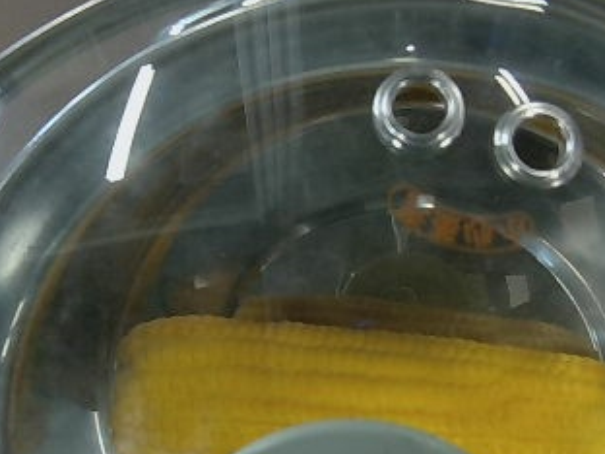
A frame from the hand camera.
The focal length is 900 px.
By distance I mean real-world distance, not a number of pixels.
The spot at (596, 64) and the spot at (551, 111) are 1.7cm apart.
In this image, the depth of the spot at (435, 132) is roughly 22.9cm.
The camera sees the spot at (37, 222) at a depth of 21.2cm.
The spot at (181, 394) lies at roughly 24.7cm from the camera.
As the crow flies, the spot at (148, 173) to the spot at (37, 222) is 2.9cm.
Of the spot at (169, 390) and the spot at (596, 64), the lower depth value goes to the spot at (596, 64).
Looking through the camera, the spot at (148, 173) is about 22.2cm away.
